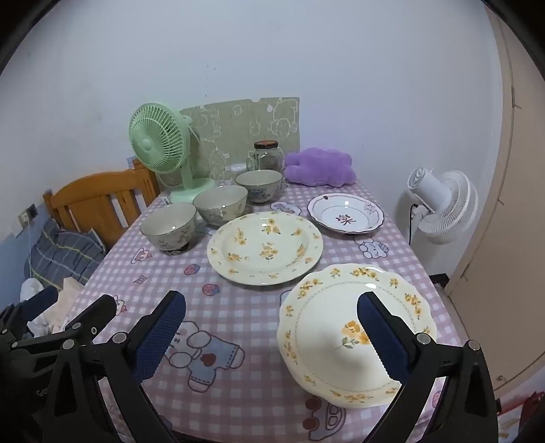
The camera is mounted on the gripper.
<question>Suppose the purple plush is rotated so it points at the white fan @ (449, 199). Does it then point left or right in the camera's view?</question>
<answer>right</answer>
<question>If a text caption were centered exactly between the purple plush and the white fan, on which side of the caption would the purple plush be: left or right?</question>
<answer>left</answer>
